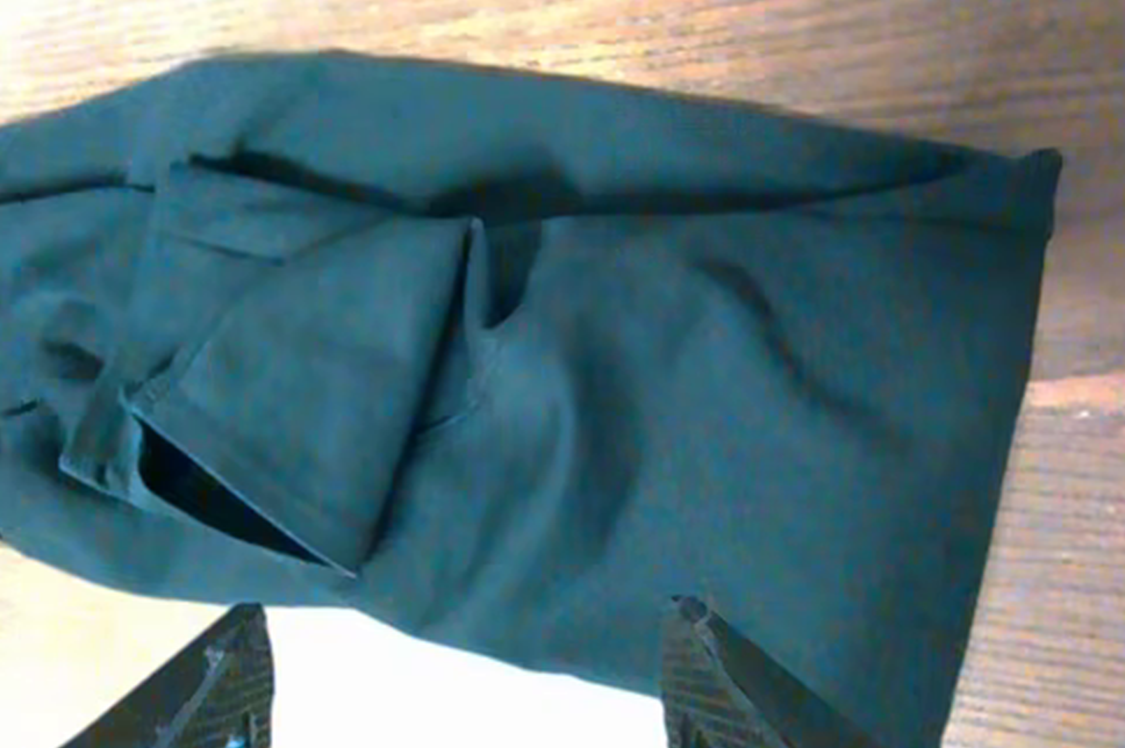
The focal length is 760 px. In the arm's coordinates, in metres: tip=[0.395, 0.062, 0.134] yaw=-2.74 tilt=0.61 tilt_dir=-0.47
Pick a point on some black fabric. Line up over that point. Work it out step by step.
Black fabric: pixel (572, 337)
Going straight down, the gripper lands at: (654, 517)
Error right in the picture ≈ -0.022 m
Error up in the picture ≈ 0.052 m
Picture right, in the arm's axes = (cos(yaw), sin(yaw)) = (cos(-2.74), sin(-2.74)) = (-0.920, -0.391)
Picture up, in the arm's axes = (-sin(yaw), cos(yaw)) = (0.391, -0.920)
Move = error right * picture right + error up * picture up = -0.022 * (-0.920, -0.391) + 0.052 * (0.391, -0.920) = (0.041, -0.039) m
Goal = tip + move = (0.395, 0.062) + (0.041, -0.039) = (0.436, 0.023) m
Distance to move = sqrt(0.041^2 + (-0.039)^2) = 0.057 m
Already lined up (within 0.02 m)? 0.057 >= 0.02, so no
